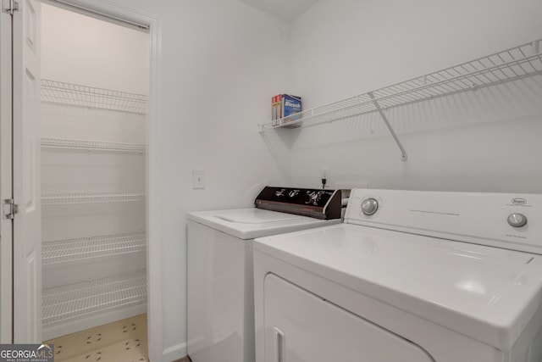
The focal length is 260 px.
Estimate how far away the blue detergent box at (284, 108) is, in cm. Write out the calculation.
Edge pixels: (286, 93), (286, 126)
Physical size ≈ 26.1 cm
Apparent size = 126 − 93 = 33 px
Depth = focal length × physical size ÷ apparent size = 260 × 26.1 ÷ 33 = 205.6 cm
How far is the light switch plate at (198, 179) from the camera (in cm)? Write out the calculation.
Edge pixels: (198, 170), (198, 189)
Physical size ≈ 13.5 cm
Apparent size = 189 − 170 = 19 px
Depth = focal length × physical size ÷ apparent size = 260 × 13.5 ÷ 19 = 184.7 cm
